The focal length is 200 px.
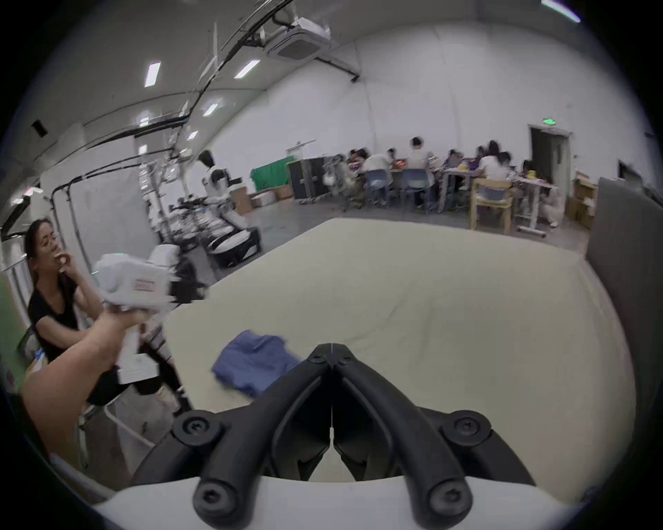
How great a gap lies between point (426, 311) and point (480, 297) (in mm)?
213

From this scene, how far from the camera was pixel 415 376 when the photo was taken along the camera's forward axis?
38.0cm

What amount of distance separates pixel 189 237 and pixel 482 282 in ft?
15.415

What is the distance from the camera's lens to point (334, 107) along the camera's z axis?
5.288 meters

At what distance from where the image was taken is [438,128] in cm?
395.1

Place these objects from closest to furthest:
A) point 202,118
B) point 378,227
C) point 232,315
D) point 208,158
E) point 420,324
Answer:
point 420,324 → point 232,315 → point 378,227 → point 208,158 → point 202,118

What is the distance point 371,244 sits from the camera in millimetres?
1046

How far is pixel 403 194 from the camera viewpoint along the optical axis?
9.680ft

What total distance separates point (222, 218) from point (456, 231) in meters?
2.526

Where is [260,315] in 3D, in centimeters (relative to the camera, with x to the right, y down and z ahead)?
(-25.5, 18.0, 66.8)

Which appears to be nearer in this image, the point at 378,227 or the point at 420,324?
the point at 420,324

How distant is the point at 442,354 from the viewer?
16.11 inches

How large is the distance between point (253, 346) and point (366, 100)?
6.868m

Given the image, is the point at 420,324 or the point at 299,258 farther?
the point at 299,258

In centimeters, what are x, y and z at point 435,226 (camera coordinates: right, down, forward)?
(67.5, -25.3, 114.9)

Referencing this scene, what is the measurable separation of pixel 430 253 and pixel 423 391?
26.11 inches

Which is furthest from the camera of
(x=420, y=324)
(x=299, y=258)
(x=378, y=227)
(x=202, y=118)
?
(x=202, y=118)

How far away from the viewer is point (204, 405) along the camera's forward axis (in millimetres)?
352

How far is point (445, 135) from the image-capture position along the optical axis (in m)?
3.941

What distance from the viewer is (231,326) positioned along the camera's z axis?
2.073 ft

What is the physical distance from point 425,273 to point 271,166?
8907mm

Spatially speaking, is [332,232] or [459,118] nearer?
[332,232]

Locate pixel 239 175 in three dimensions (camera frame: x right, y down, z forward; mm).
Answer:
(-4627, -4517, 8511)
